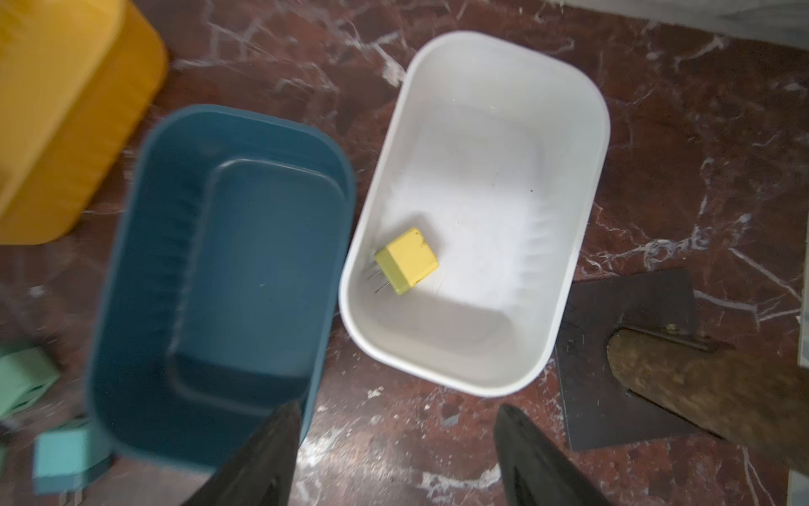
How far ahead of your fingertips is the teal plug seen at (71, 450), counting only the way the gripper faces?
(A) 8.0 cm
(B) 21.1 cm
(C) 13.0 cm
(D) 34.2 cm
A
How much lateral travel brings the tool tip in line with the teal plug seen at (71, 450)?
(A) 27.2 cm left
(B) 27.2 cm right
A
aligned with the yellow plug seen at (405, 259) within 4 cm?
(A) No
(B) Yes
B
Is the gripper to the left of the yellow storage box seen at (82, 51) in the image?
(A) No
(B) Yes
A
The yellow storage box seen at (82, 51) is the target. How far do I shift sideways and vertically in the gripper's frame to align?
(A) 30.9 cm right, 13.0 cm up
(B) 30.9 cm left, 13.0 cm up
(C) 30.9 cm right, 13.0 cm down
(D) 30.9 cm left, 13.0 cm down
B
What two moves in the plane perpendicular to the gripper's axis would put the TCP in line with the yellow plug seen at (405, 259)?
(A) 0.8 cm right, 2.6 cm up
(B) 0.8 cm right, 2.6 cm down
B
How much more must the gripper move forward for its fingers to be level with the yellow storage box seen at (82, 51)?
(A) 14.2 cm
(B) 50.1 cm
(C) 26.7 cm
C
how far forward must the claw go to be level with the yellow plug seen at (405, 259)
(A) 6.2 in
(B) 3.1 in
A
